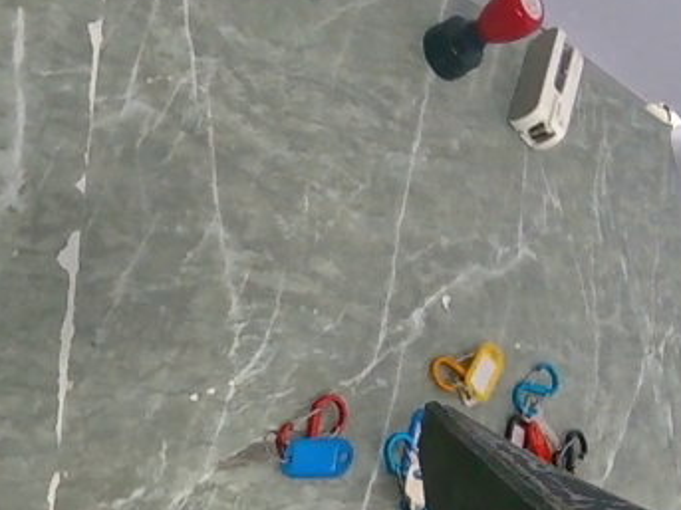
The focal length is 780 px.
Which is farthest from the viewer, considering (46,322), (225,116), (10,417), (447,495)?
(225,116)

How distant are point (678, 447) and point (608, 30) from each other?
1.192ft

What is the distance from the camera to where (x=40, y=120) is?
359mm

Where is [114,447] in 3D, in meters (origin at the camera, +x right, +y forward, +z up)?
(-0.103, 0.340, -0.088)

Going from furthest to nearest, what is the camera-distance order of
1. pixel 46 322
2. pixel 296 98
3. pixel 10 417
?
1. pixel 296 98
2. pixel 46 322
3. pixel 10 417

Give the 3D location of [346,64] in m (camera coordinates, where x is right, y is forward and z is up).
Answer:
(0.002, 0.520, 0.122)

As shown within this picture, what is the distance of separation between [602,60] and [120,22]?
508mm

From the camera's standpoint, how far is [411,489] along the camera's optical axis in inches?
18.03

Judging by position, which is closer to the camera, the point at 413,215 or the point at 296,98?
the point at 296,98

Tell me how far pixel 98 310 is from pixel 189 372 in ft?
0.18

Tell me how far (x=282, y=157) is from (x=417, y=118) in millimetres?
134

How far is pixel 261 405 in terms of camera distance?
1.321 feet

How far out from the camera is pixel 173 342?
377 mm

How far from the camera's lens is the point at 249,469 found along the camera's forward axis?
0.39m

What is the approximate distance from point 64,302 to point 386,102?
0.28 meters

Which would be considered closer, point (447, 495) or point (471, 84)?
point (447, 495)

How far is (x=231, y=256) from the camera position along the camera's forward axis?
16.35 inches

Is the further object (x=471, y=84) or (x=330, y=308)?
(x=471, y=84)

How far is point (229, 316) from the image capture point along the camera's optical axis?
1.325ft

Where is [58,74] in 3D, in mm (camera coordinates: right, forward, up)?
(-137, 373, 88)

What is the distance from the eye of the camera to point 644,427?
65.6 centimetres

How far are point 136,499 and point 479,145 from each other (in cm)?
37.3

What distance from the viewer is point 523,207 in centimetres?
61.6
